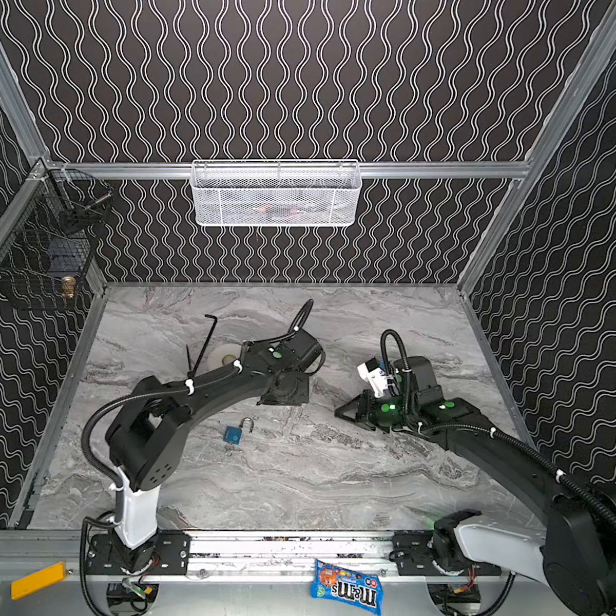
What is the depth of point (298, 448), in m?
0.898
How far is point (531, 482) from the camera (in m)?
0.475
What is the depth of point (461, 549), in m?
0.643
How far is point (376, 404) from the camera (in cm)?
74.4
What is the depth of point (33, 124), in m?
0.864
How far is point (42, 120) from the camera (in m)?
0.870
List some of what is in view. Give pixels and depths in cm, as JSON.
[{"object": "blue padlock", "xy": [232, 434], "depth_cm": 90.9}, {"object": "white mesh basket", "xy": [308, 197], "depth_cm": 95.8}, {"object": "brass item in black basket", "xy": [66, 281], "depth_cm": 82.4}, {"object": "black hex key", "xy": [209, 334], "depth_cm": 109.8}, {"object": "black wire basket", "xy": [48, 254], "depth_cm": 92.5}]
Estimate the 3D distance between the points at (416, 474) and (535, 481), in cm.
41.0
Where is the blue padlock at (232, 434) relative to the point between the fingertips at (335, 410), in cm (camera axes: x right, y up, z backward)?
-23.1, -7.3, -7.7
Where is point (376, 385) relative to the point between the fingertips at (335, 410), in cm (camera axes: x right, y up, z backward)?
7.1, 6.3, 5.4
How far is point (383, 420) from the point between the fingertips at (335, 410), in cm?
12.1
